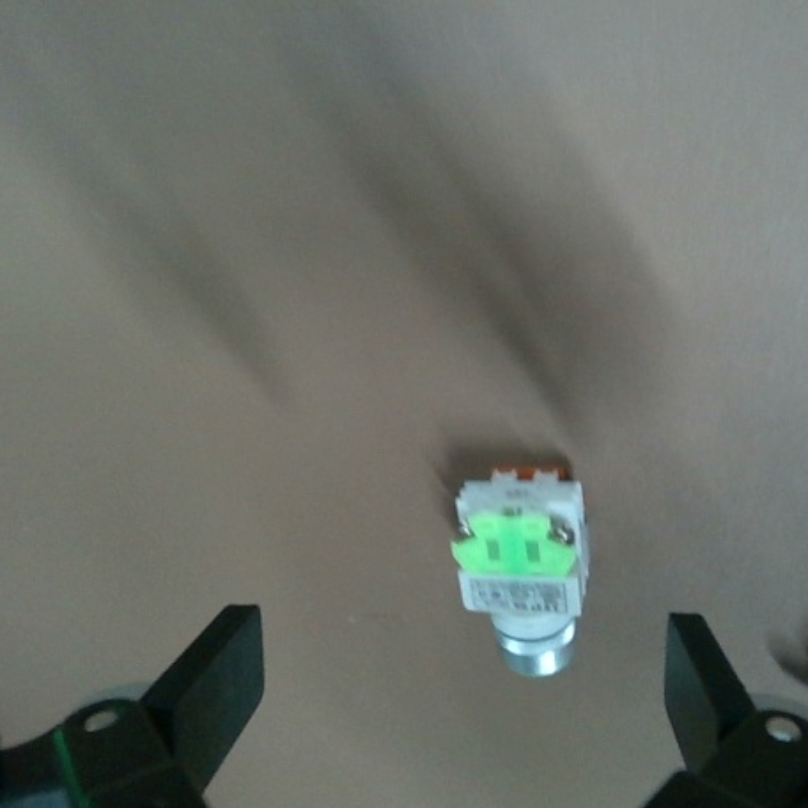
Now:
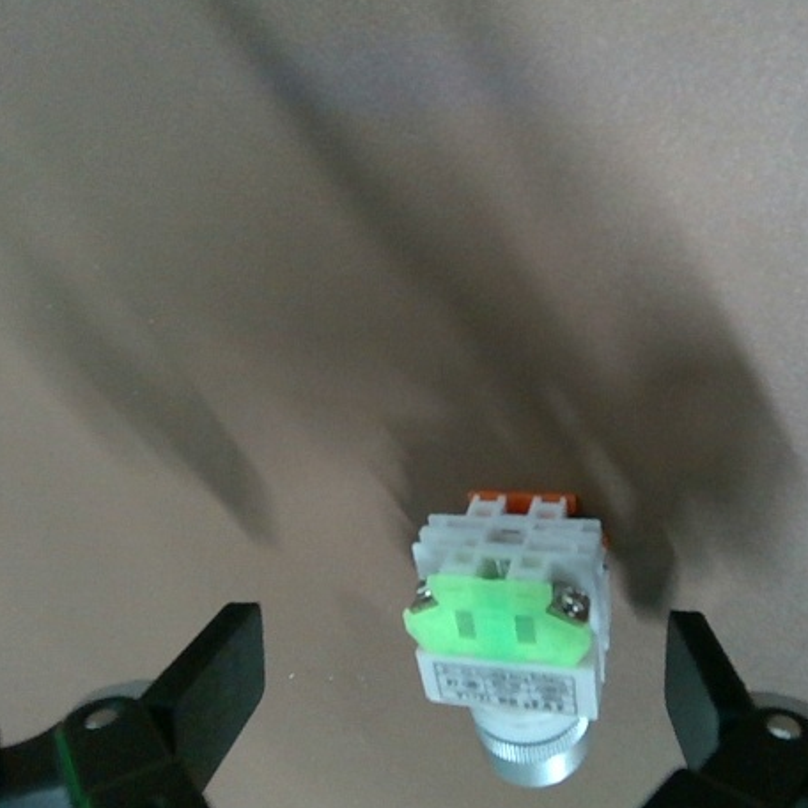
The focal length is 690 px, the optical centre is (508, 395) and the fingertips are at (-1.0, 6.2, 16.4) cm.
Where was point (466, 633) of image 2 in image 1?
[493, 556]
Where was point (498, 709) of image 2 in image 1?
[513, 613]
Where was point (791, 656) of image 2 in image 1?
[713, 582]
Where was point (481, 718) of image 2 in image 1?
[499, 622]
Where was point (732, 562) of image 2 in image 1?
[671, 514]
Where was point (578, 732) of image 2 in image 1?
[568, 632]
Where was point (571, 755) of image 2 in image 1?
[563, 649]
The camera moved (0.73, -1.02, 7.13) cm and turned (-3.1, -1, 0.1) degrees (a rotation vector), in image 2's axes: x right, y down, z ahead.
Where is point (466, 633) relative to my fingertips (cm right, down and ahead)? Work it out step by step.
Match in image 1: (493, 556)
Lens distortion: small
Corrected for the turn = (493, 556) rotated by (3.1, 1, -0.1) degrees = (505, 517)
Parallax in y = 517 - 633 = -116 px
Pixels from centre = 517 - 395 = 122 px
Depth = (focal length × move down - pixels from centre × move ahead) / parallax = (690 × (-1.02) - 122 × 7.13) / (-116) = (-703.8 - 869.86) / (-116) = -1573.66 / (-116) = 13.6 cm
Right of the camera = (x - centre x) × depth / focal length = (466 - 508) × 13.6 / 690 = -0.8 cm
Down from the camera = (y - centre y) × depth / focal length = (633 - 395) × 13.6 / 690 = 4.7 cm
From the fingertips = (right, down, depth) - fingertips = (-0.8, 4.7, 13.6) - (-1.0, 6.2, 16.4) = (0.2, -1.5, -2.8) cm
Between the fingers? maybe
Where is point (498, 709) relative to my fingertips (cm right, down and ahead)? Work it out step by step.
Match in image 1: (513, 613)
Lens distortion: small
Corrected for the turn = (513, 613) rotated by (3.1, 1, -0.1) degrees = (525, 573)
Parallax in y = 573 - 709 = -136 px
Pixels from centre = 573 - 395 = 178 px
Depth = (focal length × move down - pixels from centre × move ahead) / parallax = (690 × (-1.02) - 178 × 7.13) / (-136) = (-703.8 - 1269.14) / (-136) = -1972.94 / (-136) = 14.5 cm
Right of the camera = (x - centre x) × depth / focal length = (498 - 508) × 14.5 / 690 = -0.2 cm
Down from the camera = (y - centre y) × depth / focal length = (709 - 395) × 14.5 / 690 = 6.6 cm
From the fingertips = (right, down, depth) - fingertips = (-0.2, 6.6, 14.5) - (-1.0, 6.2, 16.4) = (0.8, 0.4, -1.9) cm
Between the fingers? yes
